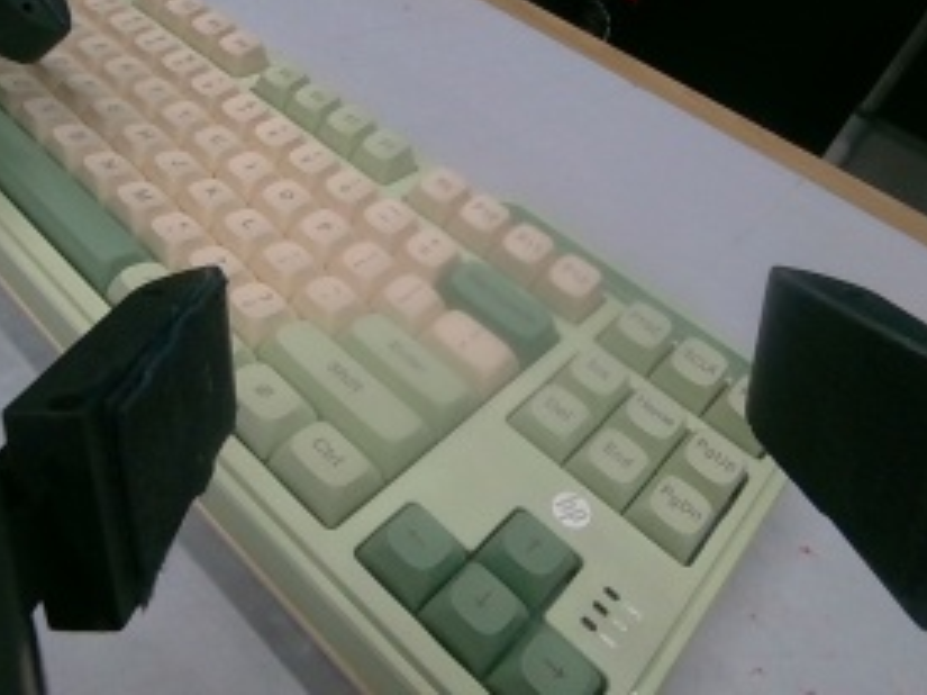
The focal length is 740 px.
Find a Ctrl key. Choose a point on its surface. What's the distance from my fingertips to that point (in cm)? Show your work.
Where the fingertips would meet: pixel (491, 332), depth ≈ 11.2 cm
Ctrl key: pixel (321, 467), depth ≈ 16.9 cm
Ahead = object depth − fingertip depth = 16.9 − 11.2 = 5.7 cm
Right of the fingertips ≈ -3.4 cm
Down from the fingertips ≈ 3.4 cm
Straight-line distance = √(ahead² + right² + down²) = √(5.7² + (-3.4)² + 3.4²) = 7.5 cm
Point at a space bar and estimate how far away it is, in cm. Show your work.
Position in the image: (85, 231)
Edge pixels: (10, 198), (48, 160)
Span in pixels = √((48 − 10)² + (198 − 160)²) = 54 px
Real span ≈ 1.6 cm
Distance from the camera = focal length × real span ÷ span in pixels = 740 × 1.6 ÷ 54 = 21.9 cm
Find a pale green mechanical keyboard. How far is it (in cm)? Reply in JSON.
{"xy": [497, 484], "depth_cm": 18.3}
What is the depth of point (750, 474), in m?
0.200
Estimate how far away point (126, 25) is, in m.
0.296
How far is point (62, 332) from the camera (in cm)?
19.9
